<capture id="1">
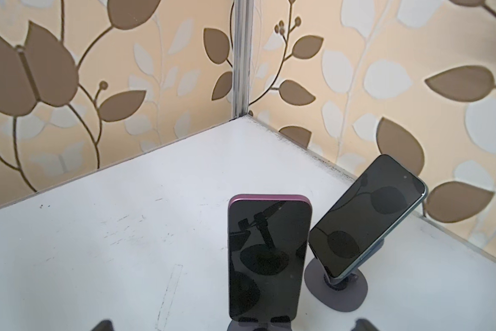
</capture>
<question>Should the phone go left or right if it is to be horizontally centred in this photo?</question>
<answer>left</answer>
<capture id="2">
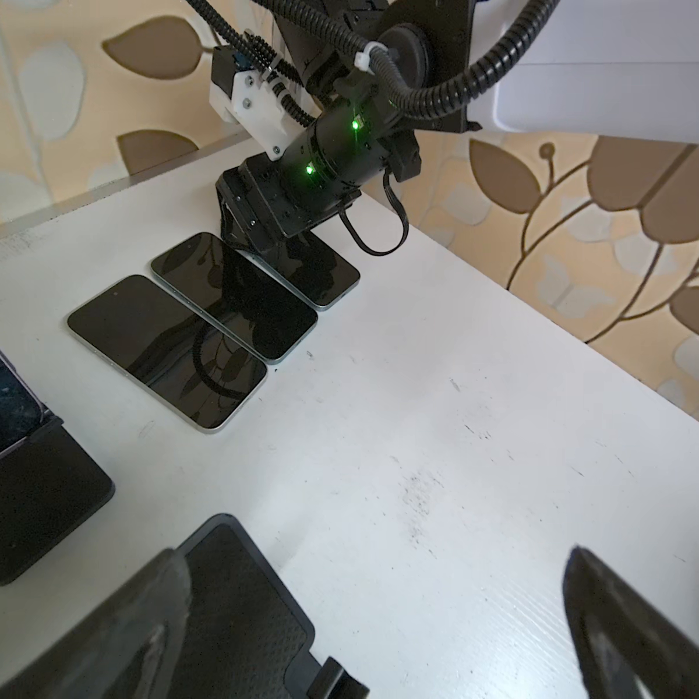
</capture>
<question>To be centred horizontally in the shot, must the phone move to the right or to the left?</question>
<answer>right</answer>
